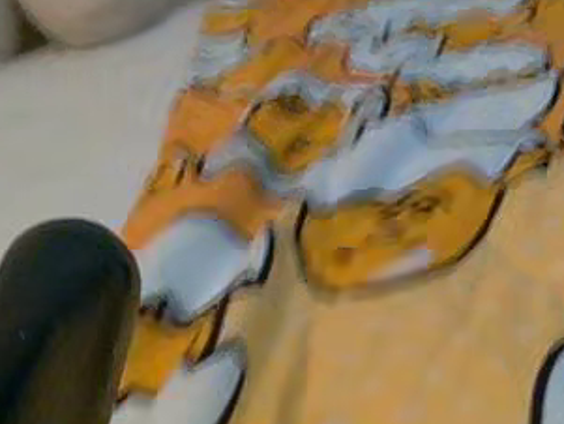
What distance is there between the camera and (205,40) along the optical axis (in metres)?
0.959

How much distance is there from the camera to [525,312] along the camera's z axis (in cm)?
36.2

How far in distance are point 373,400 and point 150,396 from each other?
103 mm

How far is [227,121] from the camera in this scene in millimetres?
675

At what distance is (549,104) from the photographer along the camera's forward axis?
557mm

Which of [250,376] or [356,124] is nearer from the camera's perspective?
[250,376]

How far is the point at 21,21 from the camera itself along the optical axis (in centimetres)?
115.6

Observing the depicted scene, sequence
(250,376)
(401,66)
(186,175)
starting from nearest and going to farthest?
(250,376), (186,175), (401,66)

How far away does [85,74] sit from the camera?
0.983m

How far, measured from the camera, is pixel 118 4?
1.076m

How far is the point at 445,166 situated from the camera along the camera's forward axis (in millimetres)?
511

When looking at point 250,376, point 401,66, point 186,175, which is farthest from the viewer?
point 401,66

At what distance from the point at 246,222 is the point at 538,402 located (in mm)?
233

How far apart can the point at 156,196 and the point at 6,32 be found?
2.283 ft

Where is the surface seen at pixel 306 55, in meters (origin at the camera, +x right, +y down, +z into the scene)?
(0.026, -0.165, 0.805)

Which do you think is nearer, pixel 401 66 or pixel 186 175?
pixel 186 175

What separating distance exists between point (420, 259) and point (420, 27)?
44.5cm

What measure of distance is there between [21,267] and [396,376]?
0.277 meters

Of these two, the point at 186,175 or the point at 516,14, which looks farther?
the point at 516,14

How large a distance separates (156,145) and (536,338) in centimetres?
45.0

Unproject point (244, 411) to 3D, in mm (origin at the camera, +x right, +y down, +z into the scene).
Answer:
(-16, 86, 329)

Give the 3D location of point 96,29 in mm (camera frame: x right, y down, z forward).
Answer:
(-260, -256, 1080)

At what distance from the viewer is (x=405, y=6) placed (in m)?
0.874
